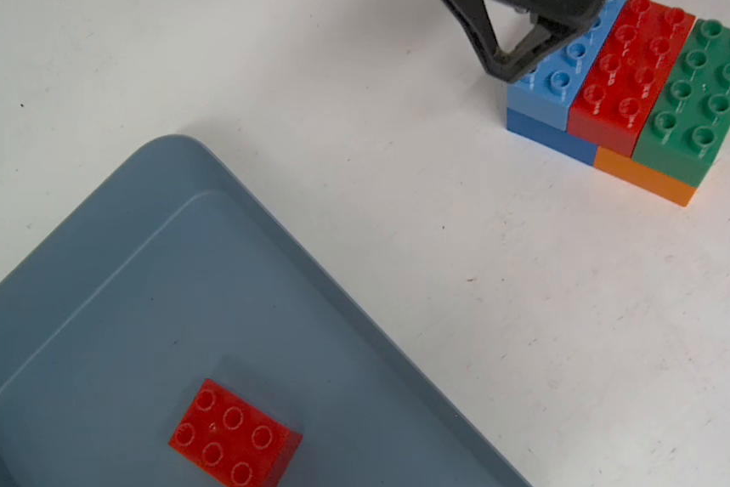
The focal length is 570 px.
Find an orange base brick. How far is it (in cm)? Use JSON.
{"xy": [647, 177], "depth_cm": 26.6}
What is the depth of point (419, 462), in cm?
25.8
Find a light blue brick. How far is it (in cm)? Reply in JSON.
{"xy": [563, 71], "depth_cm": 25.5}
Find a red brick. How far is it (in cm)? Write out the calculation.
Pixel: (234, 439)
Endpoints: (185, 412), (283, 474)
Size in the image = √((283 - 185)² + (474 - 412)²) = 116 px
Actual size ≈ 5.2 cm
Distance from the camera = focal length · actual size / size in the image = 570 · 5.2 / 116 = 25.6 cm
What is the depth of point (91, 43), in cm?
37.0
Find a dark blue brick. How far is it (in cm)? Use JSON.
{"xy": [545, 129], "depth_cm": 28.1}
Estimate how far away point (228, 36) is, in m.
0.353
